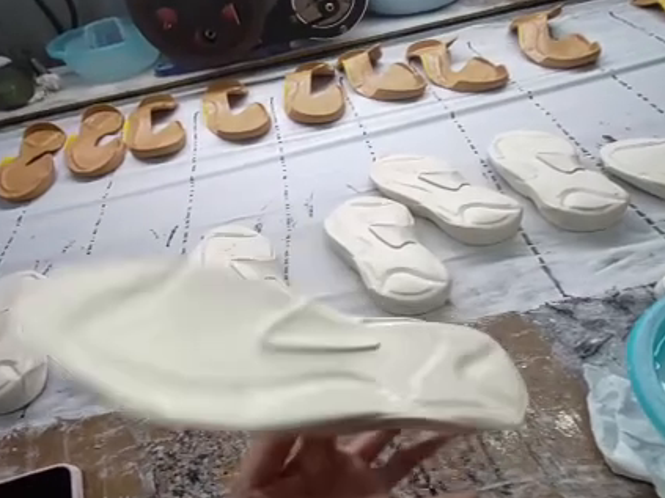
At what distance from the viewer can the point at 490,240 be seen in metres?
0.540

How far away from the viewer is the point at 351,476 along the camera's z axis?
240mm

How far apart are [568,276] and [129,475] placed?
456 mm

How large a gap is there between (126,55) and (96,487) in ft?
3.465

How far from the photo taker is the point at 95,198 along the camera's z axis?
2.508 feet

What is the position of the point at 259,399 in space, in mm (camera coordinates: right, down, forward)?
(-29, 80, 190)

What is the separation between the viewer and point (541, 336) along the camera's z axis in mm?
402

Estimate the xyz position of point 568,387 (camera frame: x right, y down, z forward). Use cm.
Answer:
(17.8, 13.8, 36.0)

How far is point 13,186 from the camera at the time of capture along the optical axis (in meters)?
0.808

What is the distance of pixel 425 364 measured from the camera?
0.233 metres

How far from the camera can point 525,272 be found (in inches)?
19.82

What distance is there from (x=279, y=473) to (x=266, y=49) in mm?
1047

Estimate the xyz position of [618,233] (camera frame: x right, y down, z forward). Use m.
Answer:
(0.297, -0.019, 0.537)

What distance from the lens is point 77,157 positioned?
33.93 inches

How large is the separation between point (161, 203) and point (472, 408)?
2.017 ft

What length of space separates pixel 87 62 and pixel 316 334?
111.1cm

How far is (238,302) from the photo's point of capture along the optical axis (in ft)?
0.692

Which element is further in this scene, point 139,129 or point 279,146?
point 139,129

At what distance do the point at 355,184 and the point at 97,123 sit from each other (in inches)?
22.12
